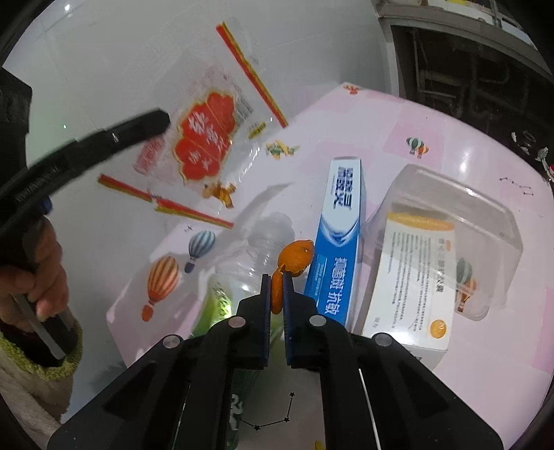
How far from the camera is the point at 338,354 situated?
0.06 m

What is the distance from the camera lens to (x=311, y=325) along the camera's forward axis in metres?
0.08

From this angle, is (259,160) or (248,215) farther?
(259,160)

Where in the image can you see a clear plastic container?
[461, 208]

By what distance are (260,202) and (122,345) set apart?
0.928ft

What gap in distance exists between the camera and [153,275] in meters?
0.26

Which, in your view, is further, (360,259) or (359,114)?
(359,114)

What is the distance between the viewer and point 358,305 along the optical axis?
0.542 ft

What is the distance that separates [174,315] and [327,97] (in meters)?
0.54

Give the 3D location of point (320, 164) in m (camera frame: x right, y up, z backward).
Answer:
(0.065, 0.091, -0.290)

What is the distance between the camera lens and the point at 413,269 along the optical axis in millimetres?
138

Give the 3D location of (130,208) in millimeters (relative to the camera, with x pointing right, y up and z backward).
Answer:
(-223, 29, -274)

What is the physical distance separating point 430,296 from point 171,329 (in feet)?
0.83

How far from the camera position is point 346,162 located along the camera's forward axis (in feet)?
0.69

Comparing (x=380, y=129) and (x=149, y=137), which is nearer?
(x=149, y=137)

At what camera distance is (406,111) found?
32.1cm

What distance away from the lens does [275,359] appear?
15.7cm

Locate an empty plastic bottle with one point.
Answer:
(249, 256)

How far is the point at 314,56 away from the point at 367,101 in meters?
0.19

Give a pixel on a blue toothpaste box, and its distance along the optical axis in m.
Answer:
(341, 235), 0.161 m
